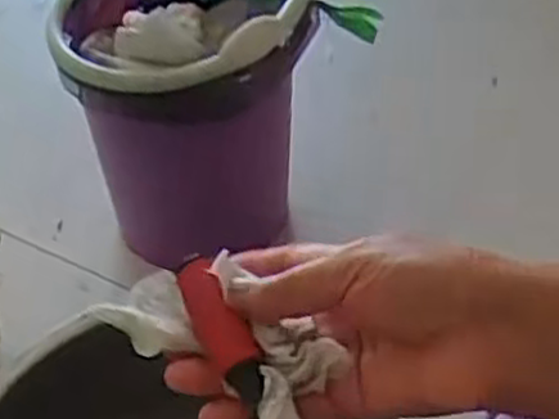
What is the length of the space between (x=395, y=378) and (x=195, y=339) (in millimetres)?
89

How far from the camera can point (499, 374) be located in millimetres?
348

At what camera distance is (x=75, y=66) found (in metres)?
0.91

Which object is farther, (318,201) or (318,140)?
(318,201)

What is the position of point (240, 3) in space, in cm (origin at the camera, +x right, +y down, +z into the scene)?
(-4.2, -22.3, 101.1)

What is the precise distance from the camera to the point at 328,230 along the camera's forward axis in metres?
1.60

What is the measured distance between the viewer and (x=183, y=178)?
40.35 inches

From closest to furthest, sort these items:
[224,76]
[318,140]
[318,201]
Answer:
[224,76] → [318,140] → [318,201]

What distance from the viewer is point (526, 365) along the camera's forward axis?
0.34 meters

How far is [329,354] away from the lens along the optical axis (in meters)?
0.38

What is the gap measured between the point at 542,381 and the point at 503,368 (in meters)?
0.01

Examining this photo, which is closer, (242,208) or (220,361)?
(220,361)

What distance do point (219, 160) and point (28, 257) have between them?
318 mm

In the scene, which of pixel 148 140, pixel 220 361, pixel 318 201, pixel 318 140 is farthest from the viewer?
pixel 318 201

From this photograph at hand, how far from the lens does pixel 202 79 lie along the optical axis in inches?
34.51

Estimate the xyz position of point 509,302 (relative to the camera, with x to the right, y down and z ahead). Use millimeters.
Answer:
(83, 34, 341)

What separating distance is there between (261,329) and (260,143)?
0.62 meters

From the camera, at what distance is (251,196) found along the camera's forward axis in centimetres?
106.9

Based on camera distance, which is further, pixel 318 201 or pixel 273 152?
pixel 318 201

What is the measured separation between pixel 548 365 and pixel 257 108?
0.62m

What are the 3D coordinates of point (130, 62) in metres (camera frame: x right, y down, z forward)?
(-0.148, -0.146, 0.918)

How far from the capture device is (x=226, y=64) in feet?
2.84

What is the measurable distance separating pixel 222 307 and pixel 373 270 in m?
0.07
